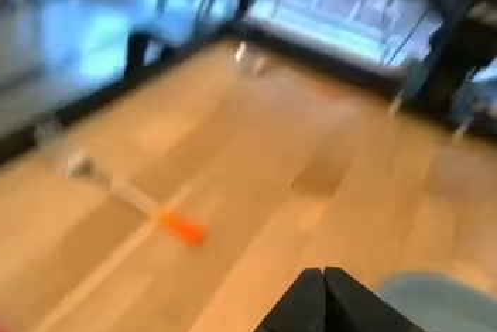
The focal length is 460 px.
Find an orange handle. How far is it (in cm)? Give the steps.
Position in the image: (184, 228)
Edges: (156, 217), (204, 238)
Span in the image = sqrt((204 - 156)**2 + (238 - 217)**2) = 52 px
Real span ~ 5.1 cm
Depth = focal length * real span / span in the image = 460 * 5.1 / 52 = 45.1 cm
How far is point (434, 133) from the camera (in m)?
0.714
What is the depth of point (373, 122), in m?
0.695
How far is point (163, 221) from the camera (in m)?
0.437
